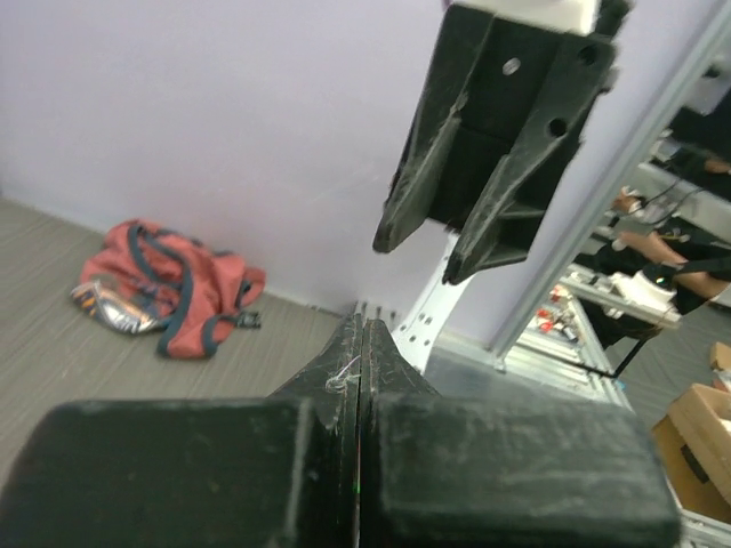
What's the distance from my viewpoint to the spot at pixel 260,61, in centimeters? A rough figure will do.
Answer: I'd estimate 67 cm.
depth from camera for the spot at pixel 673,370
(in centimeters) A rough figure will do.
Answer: The spot at pixel 673,370 sits about 285 cm away.
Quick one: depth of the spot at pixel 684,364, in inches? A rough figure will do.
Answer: It's about 117 in away.
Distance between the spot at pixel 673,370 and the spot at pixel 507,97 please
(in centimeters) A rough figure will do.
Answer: Looks like 334 cm.
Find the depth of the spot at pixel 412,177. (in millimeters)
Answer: It's about 179 mm away.
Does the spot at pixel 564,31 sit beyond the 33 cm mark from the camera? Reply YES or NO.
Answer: NO.
